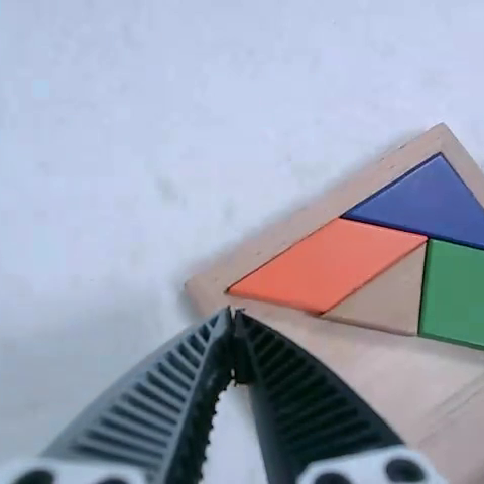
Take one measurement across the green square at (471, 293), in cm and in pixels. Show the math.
True span ≈ 3.5 cm
Edge pixels: (464, 343), (478, 249)
Span in pixels = √((478 - 464)² + (343 - 249)²) = 95 px
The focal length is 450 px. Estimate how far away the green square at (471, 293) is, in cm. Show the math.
Distance from the camera = focal length × true span / span in pixels = 450 × 3.5 / 95 = 16.6 cm
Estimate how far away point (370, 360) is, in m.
0.163
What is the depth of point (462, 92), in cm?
19.5
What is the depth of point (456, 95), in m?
0.195
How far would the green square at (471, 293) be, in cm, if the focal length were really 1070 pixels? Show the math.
Distance from the camera = focal length × true span / span in pixels = 1070 × 3.5 / 95 = 39.4 cm
